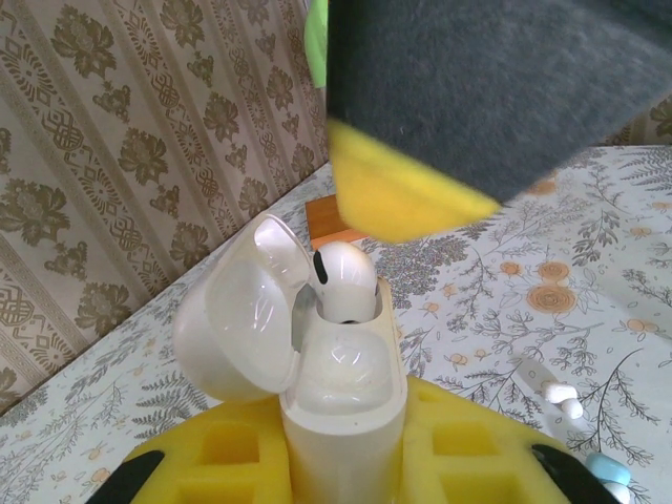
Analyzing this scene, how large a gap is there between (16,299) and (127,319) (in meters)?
0.115

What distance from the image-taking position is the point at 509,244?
1.463 feet

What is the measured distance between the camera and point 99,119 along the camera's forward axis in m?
0.472

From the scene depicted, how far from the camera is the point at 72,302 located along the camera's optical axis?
472mm

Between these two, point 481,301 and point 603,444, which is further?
point 481,301

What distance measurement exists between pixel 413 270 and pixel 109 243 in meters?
0.367

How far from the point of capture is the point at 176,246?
57.4 cm

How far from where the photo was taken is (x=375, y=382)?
6.5 cm

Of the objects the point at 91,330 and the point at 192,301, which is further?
the point at 91,330

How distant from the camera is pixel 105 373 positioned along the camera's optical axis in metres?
0.429

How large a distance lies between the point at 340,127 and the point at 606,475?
261mm

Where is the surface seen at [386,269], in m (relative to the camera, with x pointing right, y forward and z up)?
(0.053, 0.462, -0.019)

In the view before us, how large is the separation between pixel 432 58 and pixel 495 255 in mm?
404

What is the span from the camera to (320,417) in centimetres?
6.1

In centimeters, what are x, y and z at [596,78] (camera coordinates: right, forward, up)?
(3.6, 5.7, 2.5)

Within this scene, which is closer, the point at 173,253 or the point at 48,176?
the point at 48,176

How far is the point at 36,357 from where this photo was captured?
447 millimetres

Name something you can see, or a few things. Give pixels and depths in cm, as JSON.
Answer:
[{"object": "white charging case", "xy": [341, 410], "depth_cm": 6.1}]
